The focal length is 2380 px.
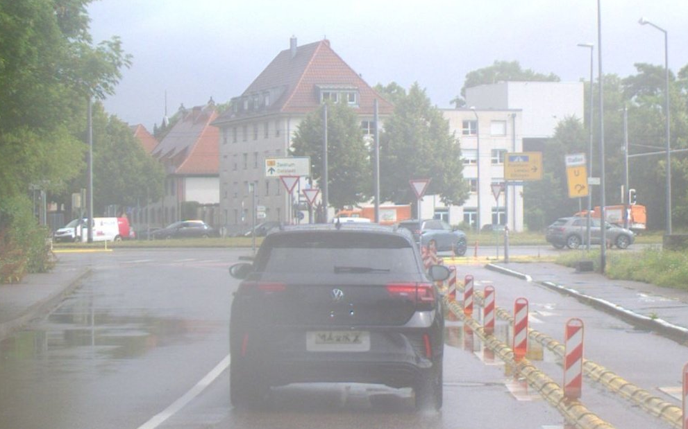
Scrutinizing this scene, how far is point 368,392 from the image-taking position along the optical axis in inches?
738

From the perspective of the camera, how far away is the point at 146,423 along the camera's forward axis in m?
18.6

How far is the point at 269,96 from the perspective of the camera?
61.9ft

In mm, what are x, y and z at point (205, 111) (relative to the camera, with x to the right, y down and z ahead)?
(-1103, -811, 18842)

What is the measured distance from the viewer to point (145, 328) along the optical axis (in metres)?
18.5

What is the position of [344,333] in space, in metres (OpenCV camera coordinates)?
(0.01, 0.92, 18.58)

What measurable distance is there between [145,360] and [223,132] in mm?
1904

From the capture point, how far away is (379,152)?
18757mm

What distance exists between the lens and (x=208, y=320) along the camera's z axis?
739 inches

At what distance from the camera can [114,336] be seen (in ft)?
60.9

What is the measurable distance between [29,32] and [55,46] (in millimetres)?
3896

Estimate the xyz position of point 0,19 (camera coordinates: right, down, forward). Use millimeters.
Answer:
(-4410, -2491, 30439)

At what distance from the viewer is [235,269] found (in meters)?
18.9

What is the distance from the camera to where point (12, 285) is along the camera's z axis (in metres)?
60.5

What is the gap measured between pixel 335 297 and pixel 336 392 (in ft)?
2.50

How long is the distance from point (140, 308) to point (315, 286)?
1.39 m
